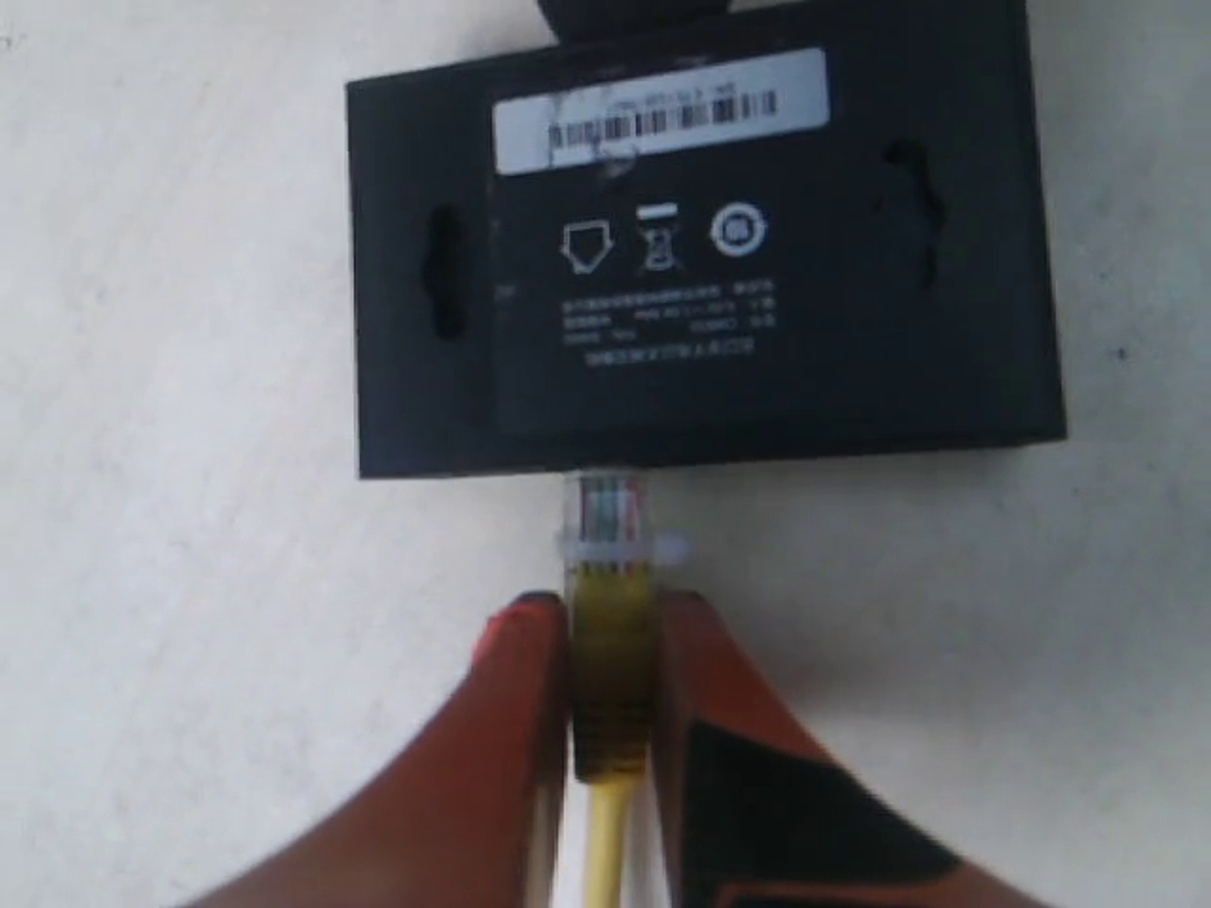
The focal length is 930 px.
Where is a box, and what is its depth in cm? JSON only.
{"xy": [702, 286], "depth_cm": 10.5}
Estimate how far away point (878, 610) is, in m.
0.122
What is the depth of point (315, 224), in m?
0.147
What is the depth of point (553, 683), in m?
0.094
